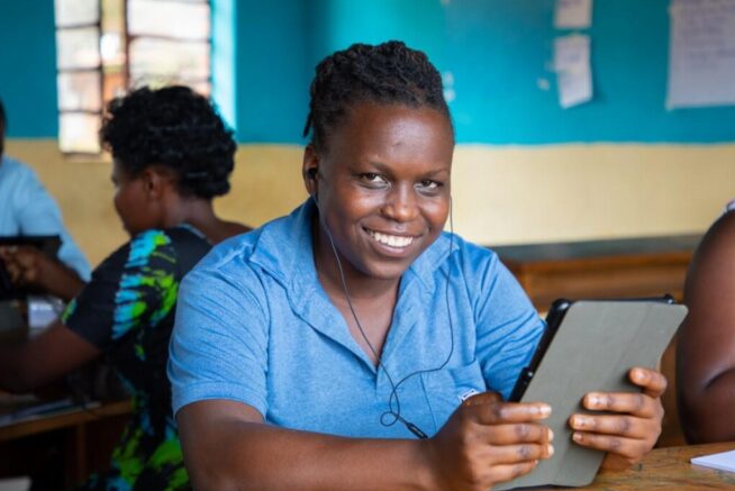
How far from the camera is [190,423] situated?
5.11ft

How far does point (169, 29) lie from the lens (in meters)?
7.52

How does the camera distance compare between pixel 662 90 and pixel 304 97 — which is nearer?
pixel 662 90

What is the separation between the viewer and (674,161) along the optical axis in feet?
21.2

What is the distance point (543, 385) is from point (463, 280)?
0.49 meters

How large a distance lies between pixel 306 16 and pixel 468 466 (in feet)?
22.7

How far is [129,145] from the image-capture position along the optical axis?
2662 millimetres

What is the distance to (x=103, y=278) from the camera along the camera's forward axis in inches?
93.8

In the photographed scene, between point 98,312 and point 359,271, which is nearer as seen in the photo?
point 359,271

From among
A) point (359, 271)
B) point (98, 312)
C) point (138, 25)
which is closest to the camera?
point (359, 271)

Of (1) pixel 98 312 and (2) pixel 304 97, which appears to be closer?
(1) pixel 98 312

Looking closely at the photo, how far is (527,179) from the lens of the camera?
22.2ft

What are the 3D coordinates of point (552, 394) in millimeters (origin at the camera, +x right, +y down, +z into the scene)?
(232, 188, 1414)

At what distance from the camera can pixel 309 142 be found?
5.83 feet

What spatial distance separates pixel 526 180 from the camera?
22.2 feet

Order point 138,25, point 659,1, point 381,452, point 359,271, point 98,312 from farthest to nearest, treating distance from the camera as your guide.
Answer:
point 138,25
point 659,1
point 98,312
point 359,271
point 381,452

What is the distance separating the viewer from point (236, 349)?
5.28 feet

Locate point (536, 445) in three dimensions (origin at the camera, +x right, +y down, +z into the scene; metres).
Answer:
(0.21, 0.25, 1.40)

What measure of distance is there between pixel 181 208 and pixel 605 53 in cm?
423

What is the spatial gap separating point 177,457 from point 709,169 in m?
4.75

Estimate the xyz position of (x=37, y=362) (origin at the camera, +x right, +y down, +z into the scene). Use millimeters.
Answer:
(-710, 252, 2425)

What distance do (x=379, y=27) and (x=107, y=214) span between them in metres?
2.14

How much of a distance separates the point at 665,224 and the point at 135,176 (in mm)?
4553
